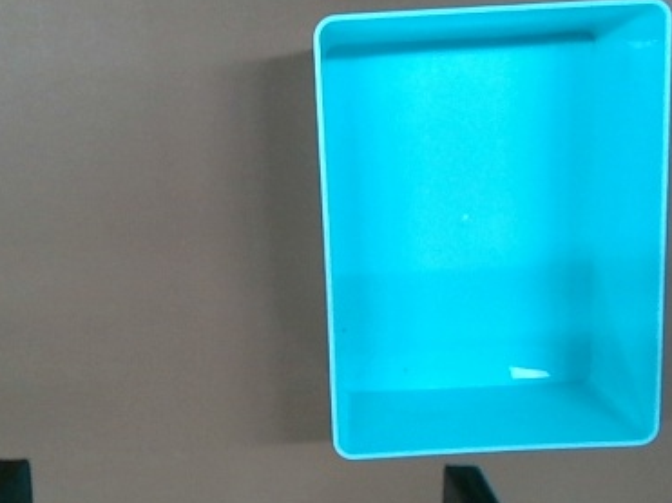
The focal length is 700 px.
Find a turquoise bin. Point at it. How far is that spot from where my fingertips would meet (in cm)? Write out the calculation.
Where the fingertips would meet: at (244, 480), depth: about 16.4 cm
Turquoise bin: at (493, 136), depth: about 57.1 cm
Forward = object depth - fingertip depth = 57.1 - 16.4 = 40.7 cm
Right of the fingertips: about 17.6 cm
Down from the fingertips: about -13.2 cm
Total distance = sqrt(forward^2 + right^2 + down^2) = sqrt(40.7^2 + 17.6^2 + (-13.2)^2) = 46.3 cm
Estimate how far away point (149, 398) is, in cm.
61.1
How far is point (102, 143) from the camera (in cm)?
58.1
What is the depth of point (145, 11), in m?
0.565
